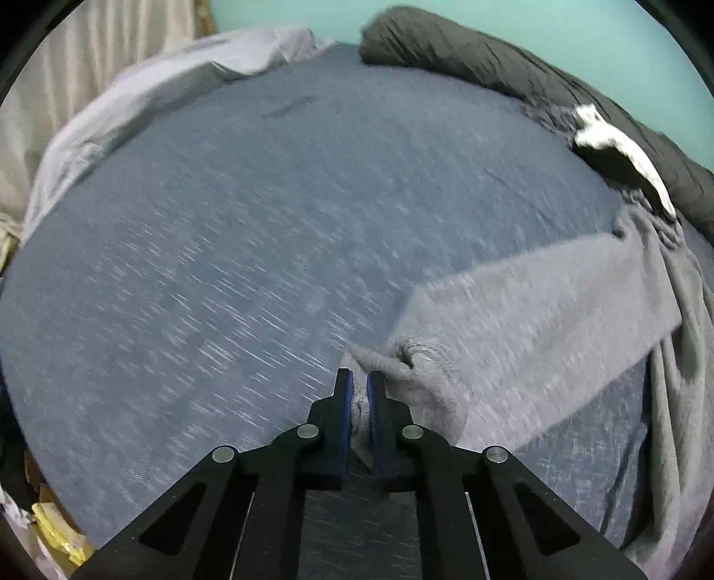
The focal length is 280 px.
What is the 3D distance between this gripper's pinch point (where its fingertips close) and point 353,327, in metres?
0.048

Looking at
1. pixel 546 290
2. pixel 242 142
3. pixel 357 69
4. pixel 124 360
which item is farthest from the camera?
pixel 357 69

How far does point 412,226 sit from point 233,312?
0.156 meters

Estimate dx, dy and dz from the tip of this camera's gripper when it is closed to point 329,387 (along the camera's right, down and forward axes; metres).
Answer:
(-0.015, 0.012, 0.024)

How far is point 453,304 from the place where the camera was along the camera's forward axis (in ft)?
0.603

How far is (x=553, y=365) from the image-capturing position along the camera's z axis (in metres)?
0.161

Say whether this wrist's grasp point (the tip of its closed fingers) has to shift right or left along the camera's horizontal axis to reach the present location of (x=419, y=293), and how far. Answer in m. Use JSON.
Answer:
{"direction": "right", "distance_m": 0.044}

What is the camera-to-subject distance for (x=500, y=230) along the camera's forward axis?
0.755 ft

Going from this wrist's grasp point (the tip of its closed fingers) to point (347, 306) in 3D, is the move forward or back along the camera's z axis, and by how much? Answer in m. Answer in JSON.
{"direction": "forward", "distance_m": 0.051}

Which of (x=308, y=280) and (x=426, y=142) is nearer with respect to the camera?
(x=308, y=280)

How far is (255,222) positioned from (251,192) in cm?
4.7

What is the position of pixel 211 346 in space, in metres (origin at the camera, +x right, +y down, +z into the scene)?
(-0.093, 0.026, 0.159)

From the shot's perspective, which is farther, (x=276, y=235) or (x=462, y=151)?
(x=462, y=151)

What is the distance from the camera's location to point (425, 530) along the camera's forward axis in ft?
0.154

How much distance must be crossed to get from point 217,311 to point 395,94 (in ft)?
1.736

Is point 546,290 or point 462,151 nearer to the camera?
point 546,290

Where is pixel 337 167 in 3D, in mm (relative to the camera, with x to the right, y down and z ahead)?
(-20, -145, 264)

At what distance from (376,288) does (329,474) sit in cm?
13.9

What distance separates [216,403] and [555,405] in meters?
0.224

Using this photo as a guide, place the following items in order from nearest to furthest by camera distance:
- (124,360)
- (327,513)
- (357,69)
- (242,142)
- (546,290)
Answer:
(327,513)
(124,360)
(546,290)
(242,142)
(357,69)

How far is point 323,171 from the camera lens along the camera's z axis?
0.258m

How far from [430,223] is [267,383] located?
0.181 metres

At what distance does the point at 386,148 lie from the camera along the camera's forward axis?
0.294 metres

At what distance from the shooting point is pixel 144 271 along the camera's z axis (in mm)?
183

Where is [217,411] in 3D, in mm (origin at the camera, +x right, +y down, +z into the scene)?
(-81, 62, 139)

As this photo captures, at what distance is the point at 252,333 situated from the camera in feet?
0.546

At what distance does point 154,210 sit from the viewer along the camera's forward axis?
0.726 feet
